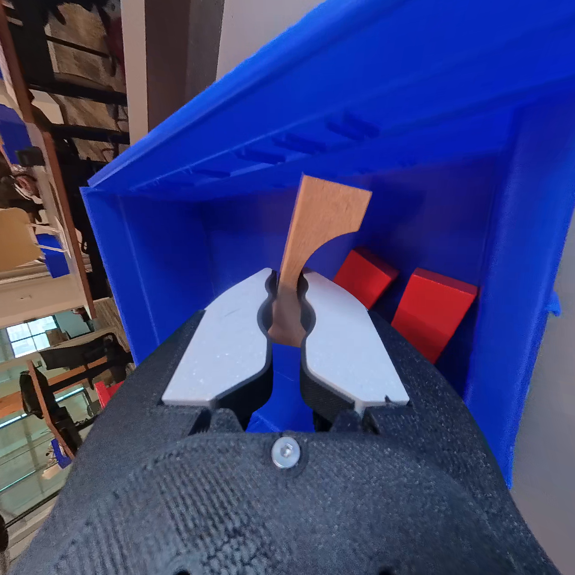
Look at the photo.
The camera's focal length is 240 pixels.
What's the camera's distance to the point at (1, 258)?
approx. 131.8 centimeters

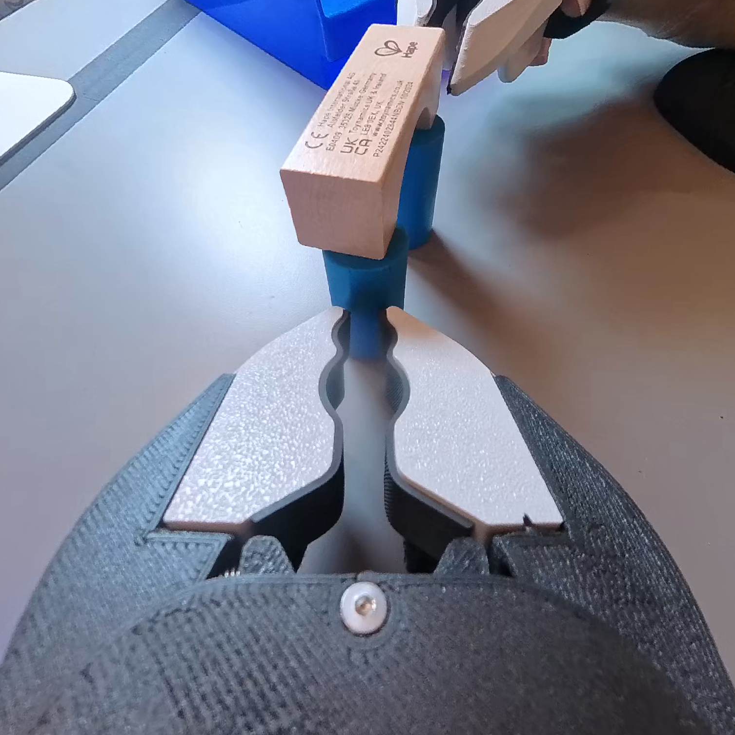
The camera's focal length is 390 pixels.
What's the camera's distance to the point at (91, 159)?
approx. 25.3 centimeters

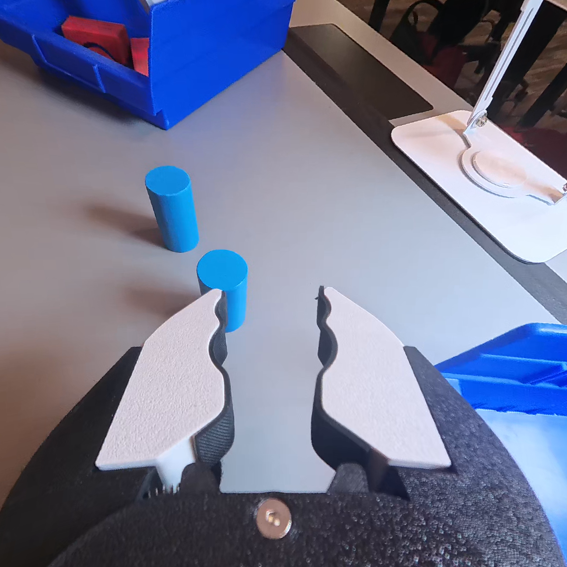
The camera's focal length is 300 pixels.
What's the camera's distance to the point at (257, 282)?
approx. 24.5 centimeters

